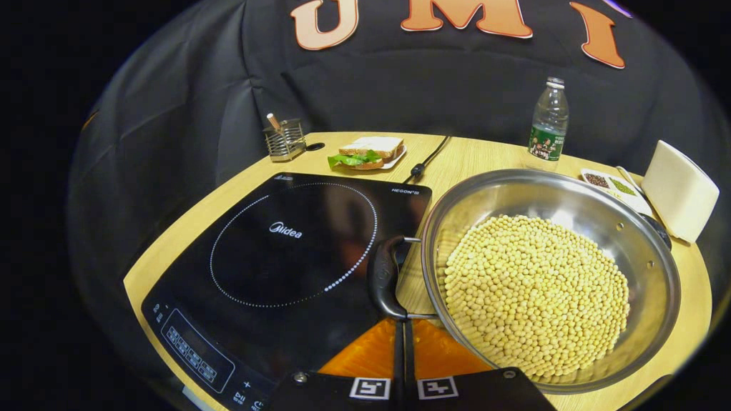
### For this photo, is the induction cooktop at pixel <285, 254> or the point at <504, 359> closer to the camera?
The point at <504, 359>

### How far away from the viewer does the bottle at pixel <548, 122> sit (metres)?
~0.260 m

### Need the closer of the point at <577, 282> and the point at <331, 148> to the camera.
The point at <577, 282>

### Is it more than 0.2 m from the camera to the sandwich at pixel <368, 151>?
Yes

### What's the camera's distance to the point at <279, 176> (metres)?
~0.383 m

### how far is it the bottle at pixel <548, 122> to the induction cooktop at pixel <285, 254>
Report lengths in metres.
~0.425 m

